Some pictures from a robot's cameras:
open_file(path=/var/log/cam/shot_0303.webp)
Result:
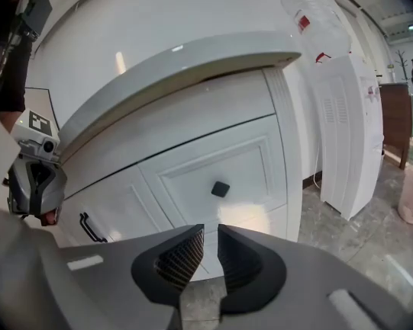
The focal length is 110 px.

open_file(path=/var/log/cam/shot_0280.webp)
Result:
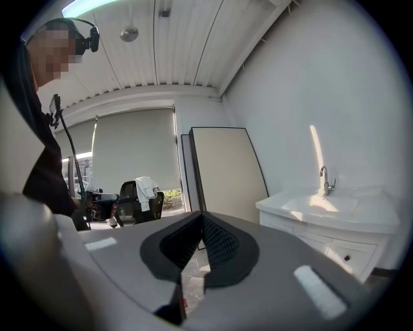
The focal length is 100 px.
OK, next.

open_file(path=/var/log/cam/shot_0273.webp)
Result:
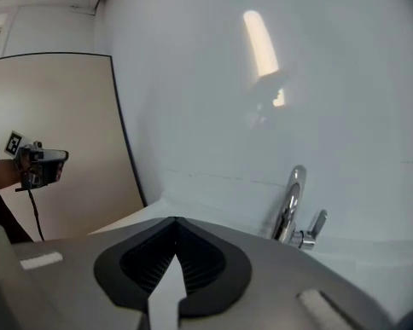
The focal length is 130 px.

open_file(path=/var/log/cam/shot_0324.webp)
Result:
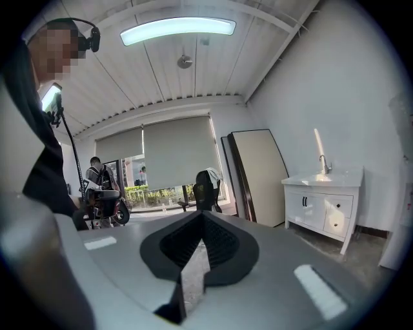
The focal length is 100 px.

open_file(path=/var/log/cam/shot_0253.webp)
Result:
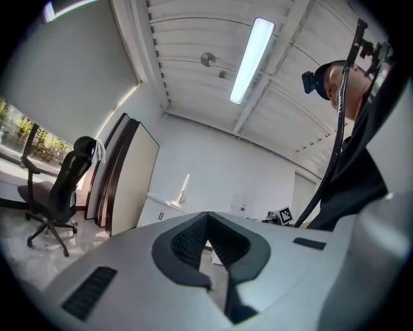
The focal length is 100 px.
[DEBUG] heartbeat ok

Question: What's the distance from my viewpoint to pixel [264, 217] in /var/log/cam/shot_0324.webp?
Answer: 1338 mm

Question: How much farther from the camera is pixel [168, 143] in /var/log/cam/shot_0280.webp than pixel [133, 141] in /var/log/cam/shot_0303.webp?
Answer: 1596 mm

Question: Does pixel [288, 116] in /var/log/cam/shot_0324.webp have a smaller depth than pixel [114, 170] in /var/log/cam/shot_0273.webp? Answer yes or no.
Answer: no

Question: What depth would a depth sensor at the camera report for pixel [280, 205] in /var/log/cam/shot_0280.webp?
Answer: 632 mm

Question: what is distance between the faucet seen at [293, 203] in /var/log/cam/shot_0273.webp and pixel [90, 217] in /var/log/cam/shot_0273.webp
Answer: 899 mm

